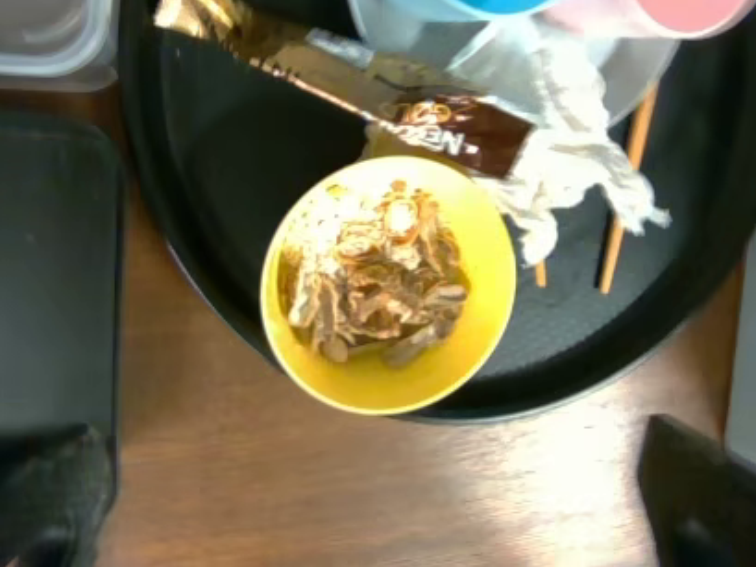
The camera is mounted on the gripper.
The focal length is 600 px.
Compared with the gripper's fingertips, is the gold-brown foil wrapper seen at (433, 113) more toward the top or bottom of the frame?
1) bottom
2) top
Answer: 2
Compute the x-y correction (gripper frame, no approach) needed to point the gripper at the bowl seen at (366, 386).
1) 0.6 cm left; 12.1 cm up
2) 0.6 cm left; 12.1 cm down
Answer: 2
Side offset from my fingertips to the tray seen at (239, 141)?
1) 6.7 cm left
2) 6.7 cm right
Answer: 1
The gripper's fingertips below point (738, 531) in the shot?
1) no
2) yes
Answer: 1
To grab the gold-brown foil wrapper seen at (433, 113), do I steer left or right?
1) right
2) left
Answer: 1
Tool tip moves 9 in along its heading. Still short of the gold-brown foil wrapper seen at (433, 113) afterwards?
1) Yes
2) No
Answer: 2
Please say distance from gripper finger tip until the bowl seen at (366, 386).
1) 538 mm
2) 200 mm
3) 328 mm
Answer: 2
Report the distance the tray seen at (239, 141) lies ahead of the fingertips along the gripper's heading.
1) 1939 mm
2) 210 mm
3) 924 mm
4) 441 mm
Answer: 2
